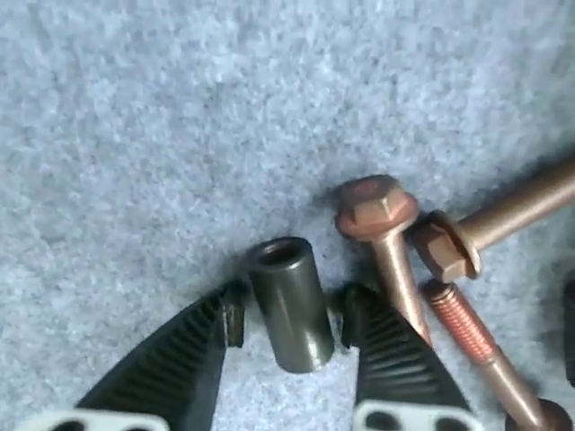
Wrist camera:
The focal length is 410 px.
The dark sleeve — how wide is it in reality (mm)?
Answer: 19 mm
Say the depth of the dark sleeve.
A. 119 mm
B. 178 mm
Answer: A
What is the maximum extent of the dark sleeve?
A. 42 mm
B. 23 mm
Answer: A
